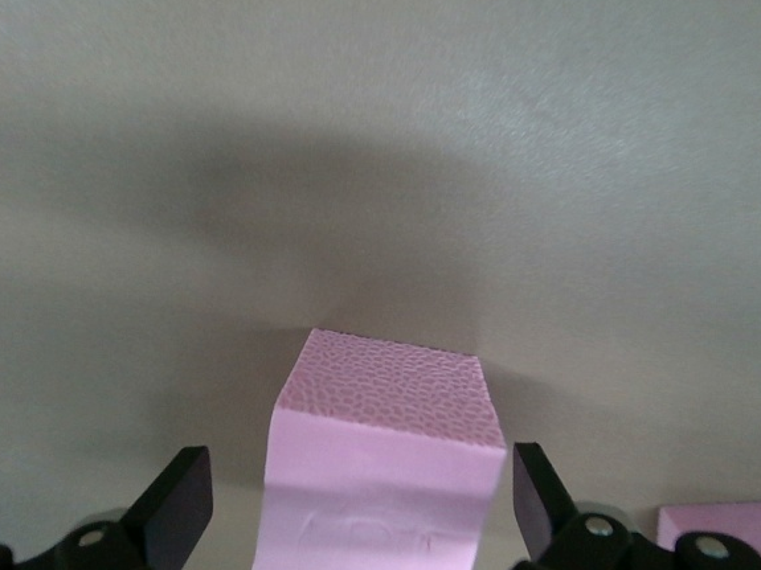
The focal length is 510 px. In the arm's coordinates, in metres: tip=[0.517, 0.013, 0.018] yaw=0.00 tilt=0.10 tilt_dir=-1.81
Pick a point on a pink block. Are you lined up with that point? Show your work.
Pink block: pixel (379, 476)
Going straight down, the gripper lands at: (362, 454)
Error right in the image: about 0.008 m
Error up in the image: about 0.016 m, after correcting for the viewing angle (in raw pixels, the point is below the landing spot)
Image right, in the arm's axes = (cos(yaw), sin(yaw)) = (cos(0.00), sin(0.00)) = (1.000, 0.000)
Image up, in the arm's axes = (-sin(yaw), cos(yaw)) = (0.000, 1.000)
Move = error right * image right + error up * image up = 0.008 * (1.000, 0.000) + 0.016 * (0.000, 1.000) = (0.008, 0.016) m
Goal = tip + move = (0.517, 0.013) + (0.008, 0.016) = (0.525, 0.029) m
Length of the move = sqrt(0.008^2 + 0.016^2) = 0.018 m
Lined up (within 0.02 m)? 0.018 < 0.02, so yes
